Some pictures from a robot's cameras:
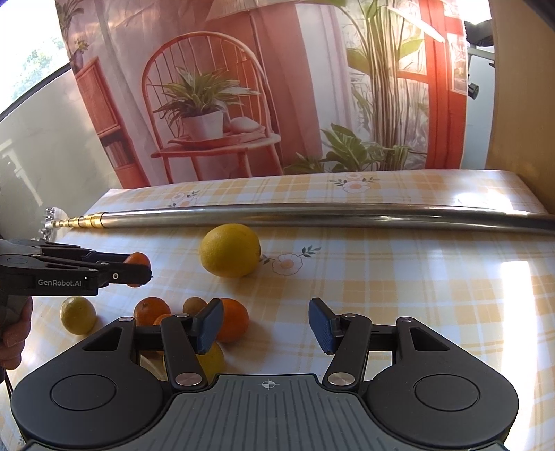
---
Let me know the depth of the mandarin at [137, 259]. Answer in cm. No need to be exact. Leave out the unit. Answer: 23
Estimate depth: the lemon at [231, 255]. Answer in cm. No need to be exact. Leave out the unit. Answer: 23
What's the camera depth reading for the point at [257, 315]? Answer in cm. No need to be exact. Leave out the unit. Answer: 22
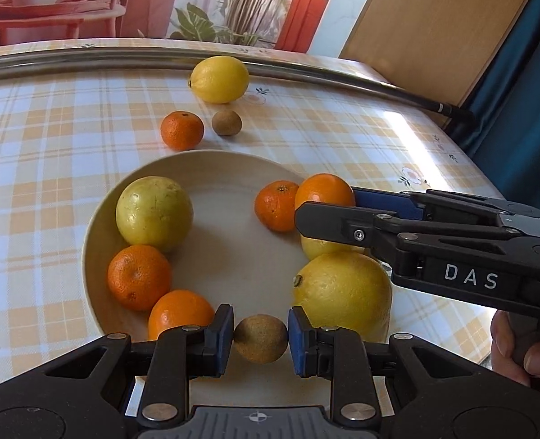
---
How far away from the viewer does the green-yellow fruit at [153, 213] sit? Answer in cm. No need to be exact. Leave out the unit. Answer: 17
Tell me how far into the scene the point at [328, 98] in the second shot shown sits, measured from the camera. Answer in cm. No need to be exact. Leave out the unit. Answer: 46
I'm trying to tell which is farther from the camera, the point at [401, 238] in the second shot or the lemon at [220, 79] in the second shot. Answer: lemon at [220, 79] in the second shot
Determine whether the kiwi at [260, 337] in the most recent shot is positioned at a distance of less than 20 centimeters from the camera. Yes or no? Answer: Yes.
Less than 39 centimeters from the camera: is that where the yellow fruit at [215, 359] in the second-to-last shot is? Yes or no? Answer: Yes.
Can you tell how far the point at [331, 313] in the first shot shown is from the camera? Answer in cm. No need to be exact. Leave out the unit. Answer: 11
